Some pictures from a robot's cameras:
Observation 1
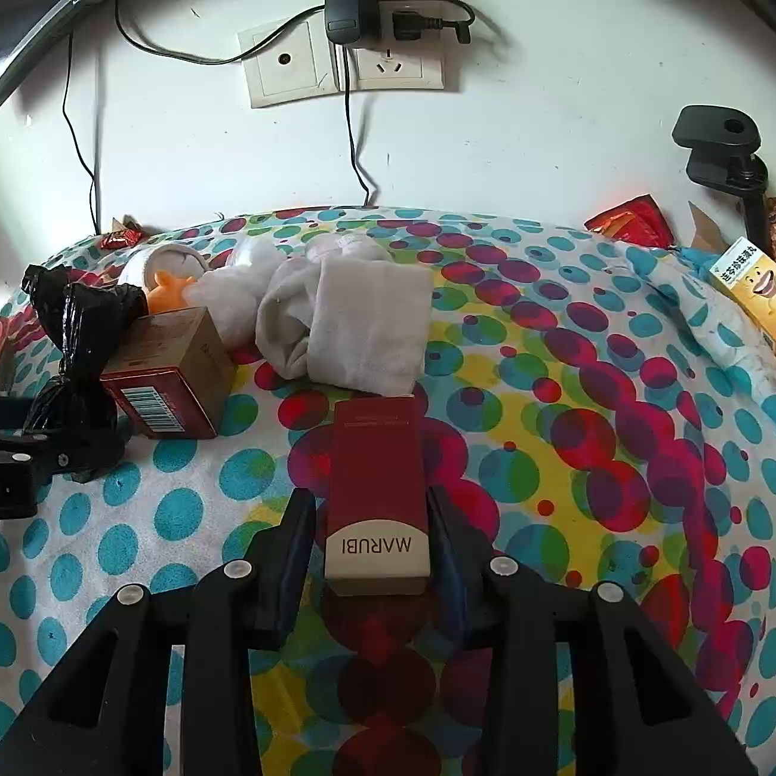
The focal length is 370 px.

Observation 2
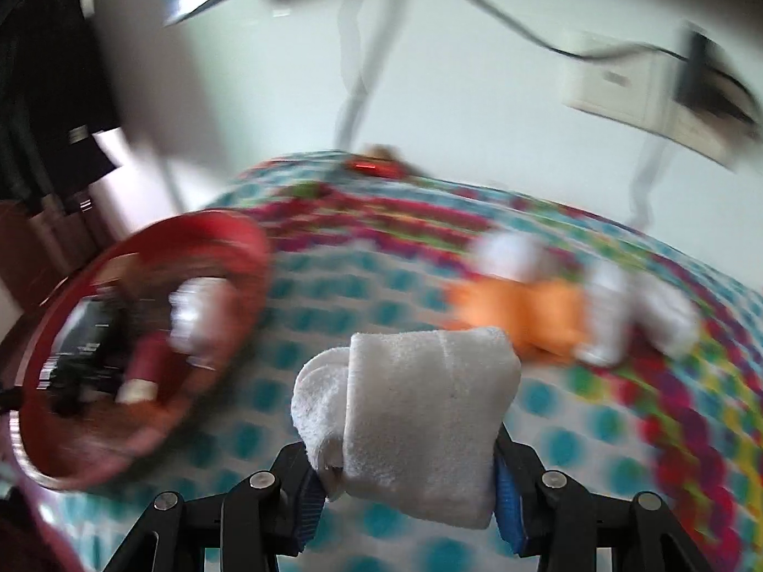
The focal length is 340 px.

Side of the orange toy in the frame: right.
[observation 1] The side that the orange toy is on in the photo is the left.
